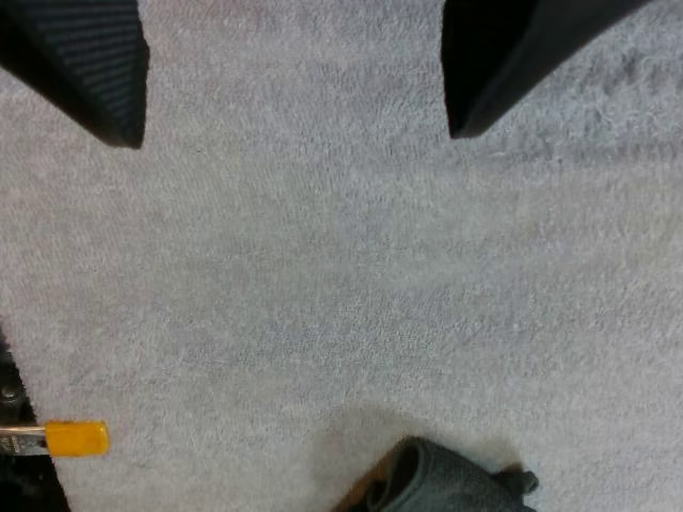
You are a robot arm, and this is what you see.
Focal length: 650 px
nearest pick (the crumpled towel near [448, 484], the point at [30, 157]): The point at [30, 157].
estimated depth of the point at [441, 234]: 354 mm.
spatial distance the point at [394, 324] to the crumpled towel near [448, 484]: 133 mm.
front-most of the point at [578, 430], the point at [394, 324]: The point at [394, 324].
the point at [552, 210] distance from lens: 358 mm.
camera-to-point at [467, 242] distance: 360 mm.
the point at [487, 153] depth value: 330 mm.
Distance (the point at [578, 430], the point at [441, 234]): 222 mm.
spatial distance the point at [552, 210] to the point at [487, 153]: 58 mm.
